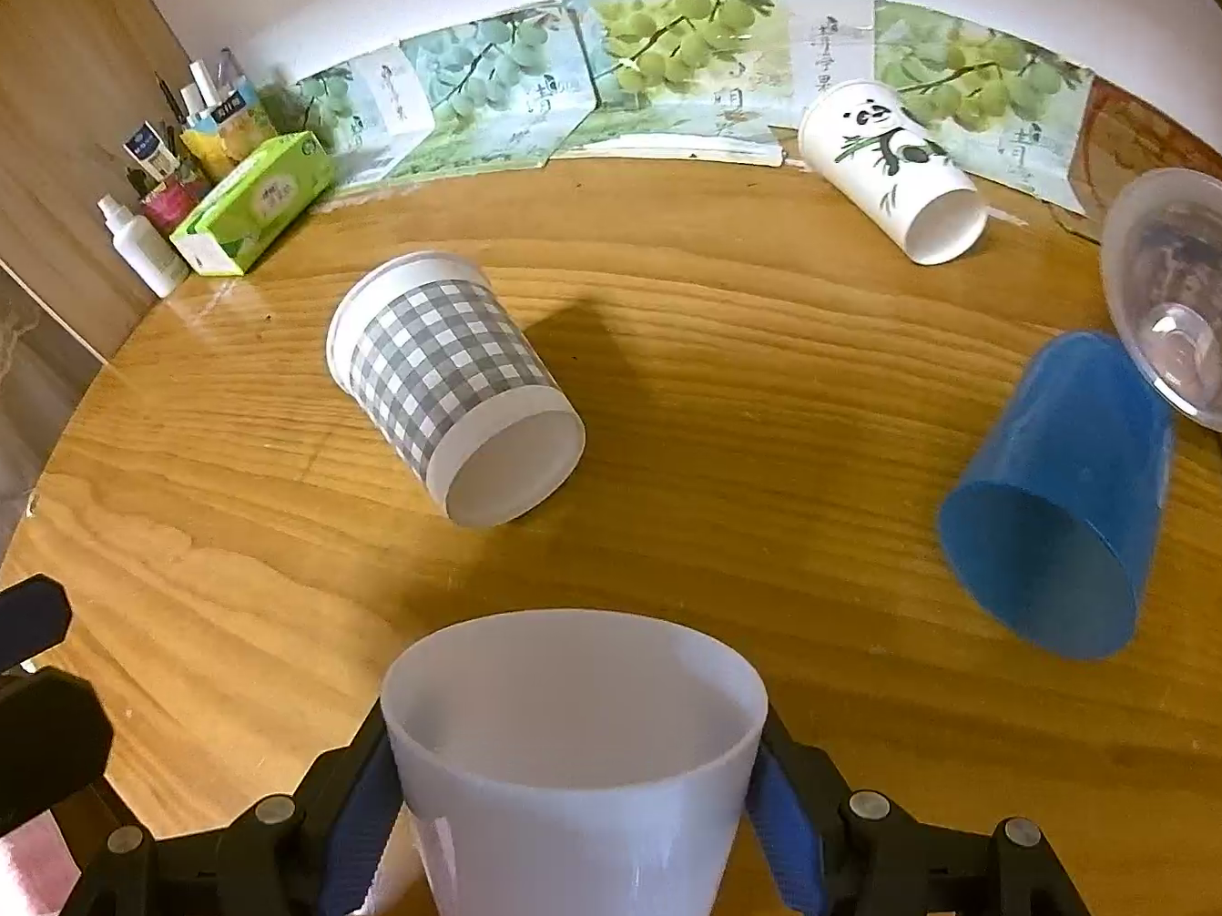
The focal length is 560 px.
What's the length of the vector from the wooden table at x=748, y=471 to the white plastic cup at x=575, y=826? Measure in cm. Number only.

13.9

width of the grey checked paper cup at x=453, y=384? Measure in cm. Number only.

5.5

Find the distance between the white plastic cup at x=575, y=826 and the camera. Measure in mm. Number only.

76

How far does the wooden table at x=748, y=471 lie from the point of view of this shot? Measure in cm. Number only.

18.3

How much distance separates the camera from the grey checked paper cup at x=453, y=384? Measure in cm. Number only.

15.5

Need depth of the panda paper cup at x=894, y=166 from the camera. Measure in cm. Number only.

17.2

